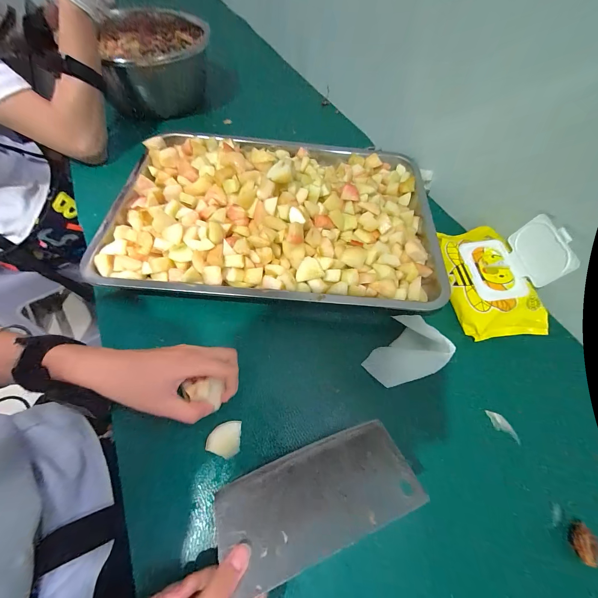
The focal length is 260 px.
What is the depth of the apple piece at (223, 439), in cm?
29.4
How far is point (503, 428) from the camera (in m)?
0.31
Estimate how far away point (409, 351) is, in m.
0.32
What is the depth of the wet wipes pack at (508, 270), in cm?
36.1
